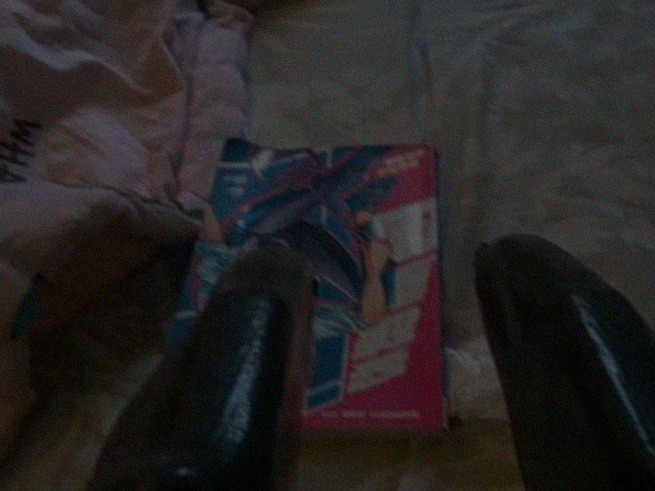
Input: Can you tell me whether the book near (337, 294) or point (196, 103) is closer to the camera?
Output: book near (337, 294)
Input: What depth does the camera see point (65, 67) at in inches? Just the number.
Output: 19.2
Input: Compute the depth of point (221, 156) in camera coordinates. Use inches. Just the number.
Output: 17.3
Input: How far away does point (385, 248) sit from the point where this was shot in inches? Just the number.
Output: 14.9
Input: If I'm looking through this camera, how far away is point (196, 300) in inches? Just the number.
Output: 14.4
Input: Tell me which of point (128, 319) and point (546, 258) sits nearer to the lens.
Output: point (546, 258)
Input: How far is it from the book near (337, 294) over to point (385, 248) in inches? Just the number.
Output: 1.7
